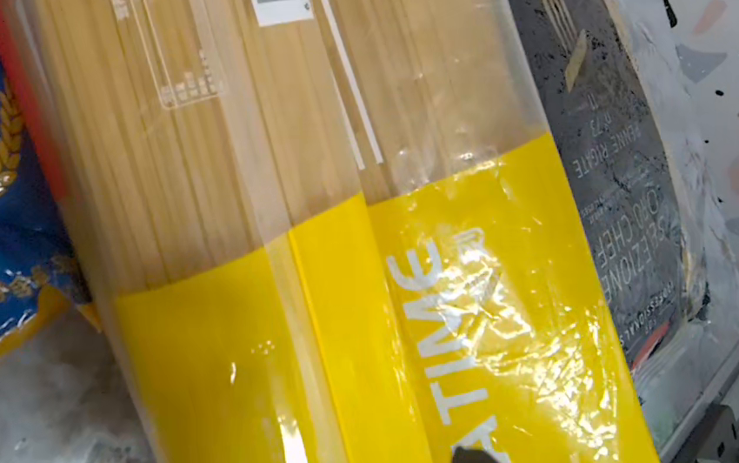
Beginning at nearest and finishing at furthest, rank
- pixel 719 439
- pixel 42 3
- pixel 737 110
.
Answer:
pixel 42 3, pixel 719 439, pixel 737 110

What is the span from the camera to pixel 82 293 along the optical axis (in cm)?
13.8

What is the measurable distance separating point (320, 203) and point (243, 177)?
28 millimetres

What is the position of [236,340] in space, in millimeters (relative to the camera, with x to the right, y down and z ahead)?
(-30, 23, 129)

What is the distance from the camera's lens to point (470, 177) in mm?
190

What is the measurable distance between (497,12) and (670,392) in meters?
0.358

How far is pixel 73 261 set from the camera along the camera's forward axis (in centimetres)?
13.6

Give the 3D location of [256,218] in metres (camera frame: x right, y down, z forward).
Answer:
(-0.026, -0.002, 0.131)

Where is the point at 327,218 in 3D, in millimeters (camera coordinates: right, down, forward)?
(-12, -3, 154)

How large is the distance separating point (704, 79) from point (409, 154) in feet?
1.982

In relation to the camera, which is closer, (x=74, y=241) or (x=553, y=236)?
(x=74, y=241)

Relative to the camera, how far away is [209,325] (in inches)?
4.99

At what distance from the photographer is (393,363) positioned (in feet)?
0.575

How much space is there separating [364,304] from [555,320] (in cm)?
7.1

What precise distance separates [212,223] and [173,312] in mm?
21

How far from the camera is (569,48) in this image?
289 mm

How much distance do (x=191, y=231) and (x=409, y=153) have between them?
0.264ft

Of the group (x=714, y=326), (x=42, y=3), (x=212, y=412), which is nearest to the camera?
(x=42, y=3)

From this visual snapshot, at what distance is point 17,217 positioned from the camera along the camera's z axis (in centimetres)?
12.6

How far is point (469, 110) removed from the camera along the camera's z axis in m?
0.189

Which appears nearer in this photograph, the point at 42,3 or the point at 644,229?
the point at 42,3

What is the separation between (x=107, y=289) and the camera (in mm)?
126

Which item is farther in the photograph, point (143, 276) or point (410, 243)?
point (410, 243)
